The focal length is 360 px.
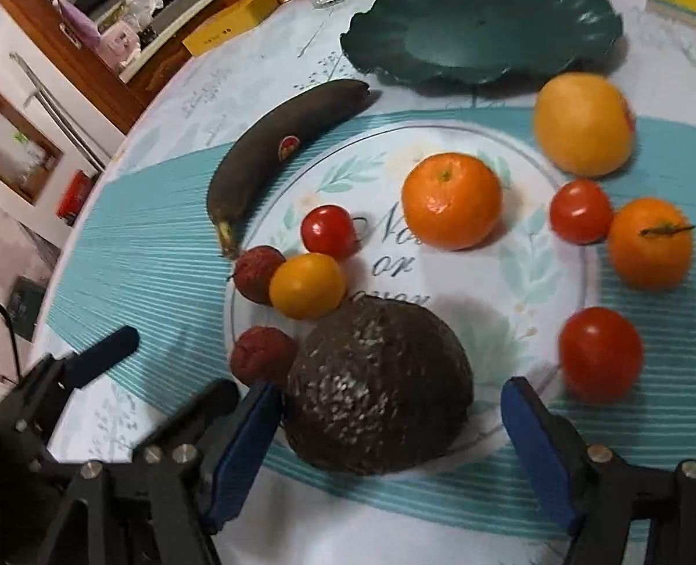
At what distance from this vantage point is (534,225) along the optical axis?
5.88 inches

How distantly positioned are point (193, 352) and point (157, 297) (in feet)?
0.237

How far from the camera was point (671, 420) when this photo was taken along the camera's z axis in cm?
8.8

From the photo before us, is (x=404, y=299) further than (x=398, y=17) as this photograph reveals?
No

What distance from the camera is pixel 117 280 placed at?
0.294m

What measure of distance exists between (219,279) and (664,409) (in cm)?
25.1

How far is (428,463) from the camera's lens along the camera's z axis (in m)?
0.127

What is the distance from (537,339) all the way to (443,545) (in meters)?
0.094

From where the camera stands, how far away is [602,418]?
0.104 metres

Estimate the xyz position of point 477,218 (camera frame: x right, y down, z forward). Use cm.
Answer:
(5.2, -2.6, 13.7)

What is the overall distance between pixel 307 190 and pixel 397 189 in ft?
0.203

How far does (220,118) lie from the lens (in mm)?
340

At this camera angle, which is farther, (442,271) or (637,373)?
(442,271)

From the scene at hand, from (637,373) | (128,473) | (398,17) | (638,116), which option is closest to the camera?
(128,473)

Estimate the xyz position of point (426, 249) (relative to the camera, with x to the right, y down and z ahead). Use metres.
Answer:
(0.038, -0.016, 0.168)

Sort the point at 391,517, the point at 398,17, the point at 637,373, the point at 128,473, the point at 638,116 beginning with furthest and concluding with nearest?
the point at 398,17, the point at 638,116, the point at 391,517, the point at 637,373, the point at 128,473

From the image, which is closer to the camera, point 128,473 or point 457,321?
point 128,473

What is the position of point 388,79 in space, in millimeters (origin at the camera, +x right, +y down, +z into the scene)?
(28, -160, 246)

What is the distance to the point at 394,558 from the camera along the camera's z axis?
0.114m

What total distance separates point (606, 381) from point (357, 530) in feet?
0.380

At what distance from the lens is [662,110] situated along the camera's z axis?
13.8 cm

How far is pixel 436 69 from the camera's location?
8.63 inches

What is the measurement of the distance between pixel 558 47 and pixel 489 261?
7.46 inches
